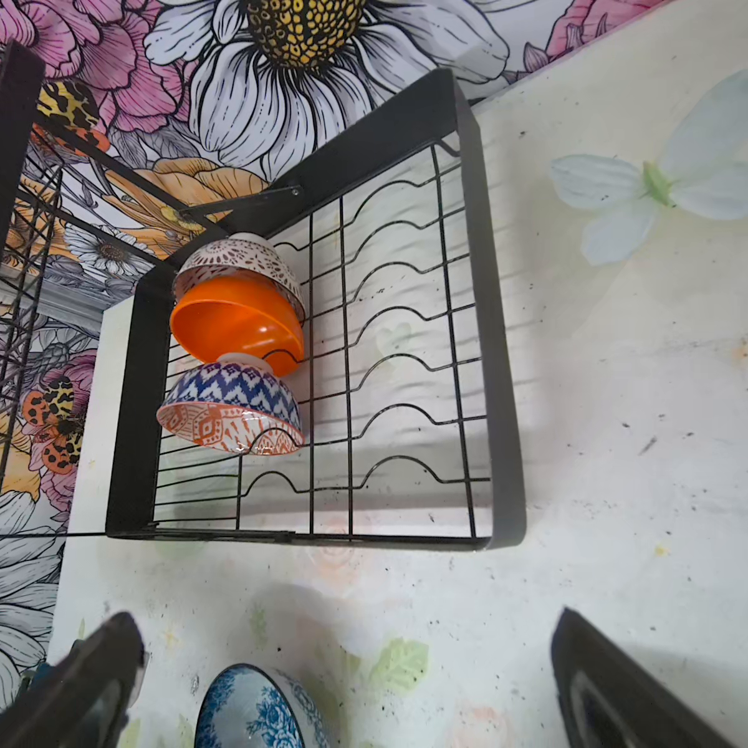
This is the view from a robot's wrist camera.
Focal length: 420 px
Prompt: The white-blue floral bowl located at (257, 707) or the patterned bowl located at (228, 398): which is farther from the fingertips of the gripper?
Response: the white-blue floral bowl

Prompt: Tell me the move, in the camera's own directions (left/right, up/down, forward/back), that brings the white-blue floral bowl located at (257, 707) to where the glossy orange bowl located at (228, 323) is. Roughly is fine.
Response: 4 centimeters to the left, 29 centimeters up, 5 centimeters forward

